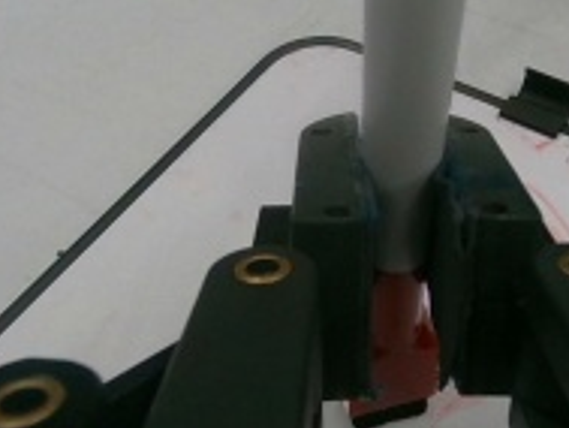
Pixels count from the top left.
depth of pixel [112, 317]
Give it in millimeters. The estimated depth of pixel [112, 317] from the camera is 143mm.
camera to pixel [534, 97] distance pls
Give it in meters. Pixel [534, 97] appears at a camera distance of 0.172m.
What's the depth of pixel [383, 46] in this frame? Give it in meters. The z-distance from the camera to pixel [383, 46] is 0.079m.
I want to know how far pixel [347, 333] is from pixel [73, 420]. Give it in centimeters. Straight-line distance, pixel [347, 333] to pixel [73, 420]: 3.5cm.
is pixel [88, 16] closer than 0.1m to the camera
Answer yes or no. no
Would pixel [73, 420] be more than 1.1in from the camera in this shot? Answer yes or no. yes
